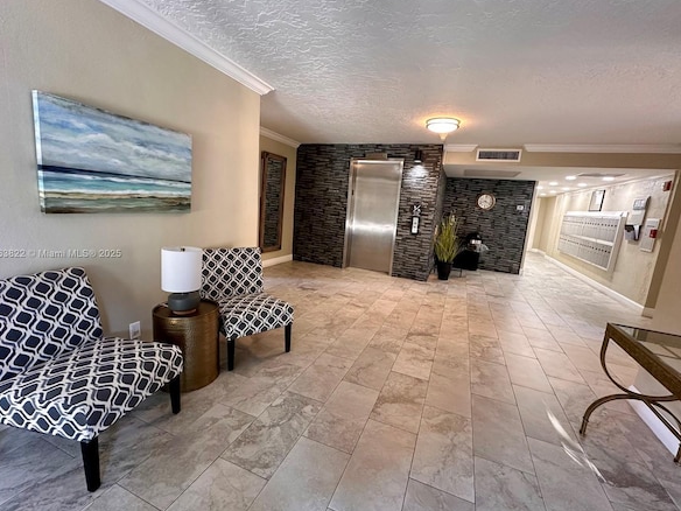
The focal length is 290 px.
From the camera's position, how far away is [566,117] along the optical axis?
324 cm

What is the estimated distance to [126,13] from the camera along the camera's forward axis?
1.87 m

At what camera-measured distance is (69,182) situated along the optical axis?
1.71 metres

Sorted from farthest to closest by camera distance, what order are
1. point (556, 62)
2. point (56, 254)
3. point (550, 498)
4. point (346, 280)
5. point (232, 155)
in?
point (346, 280) → point (232, 155) → point (556, 62) → point (56, 254) → point (550, 498)

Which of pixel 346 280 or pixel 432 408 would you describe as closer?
pixel 432 408

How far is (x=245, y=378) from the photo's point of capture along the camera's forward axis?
2.22 m

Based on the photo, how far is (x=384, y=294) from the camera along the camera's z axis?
4588mm

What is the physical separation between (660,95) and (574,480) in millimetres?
3183

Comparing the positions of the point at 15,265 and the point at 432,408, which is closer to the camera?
the point at 15,265

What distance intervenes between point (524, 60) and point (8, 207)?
3335 millimetres

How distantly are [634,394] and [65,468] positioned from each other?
3.17 meters

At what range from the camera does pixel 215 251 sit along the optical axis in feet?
8.74

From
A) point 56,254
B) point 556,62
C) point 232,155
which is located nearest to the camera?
point 56,254

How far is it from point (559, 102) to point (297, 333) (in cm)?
347

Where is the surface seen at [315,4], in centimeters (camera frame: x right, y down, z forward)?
(-15, -149, 174)

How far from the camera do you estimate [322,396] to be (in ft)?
6.81

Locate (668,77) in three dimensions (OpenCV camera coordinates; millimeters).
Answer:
(2542, -1373, 2221)

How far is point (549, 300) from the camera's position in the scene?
4.90 metres

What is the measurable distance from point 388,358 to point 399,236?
3.36m

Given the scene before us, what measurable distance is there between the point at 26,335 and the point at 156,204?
1064mm

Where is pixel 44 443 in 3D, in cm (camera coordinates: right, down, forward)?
(-156, 99, 158)

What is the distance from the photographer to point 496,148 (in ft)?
16.2
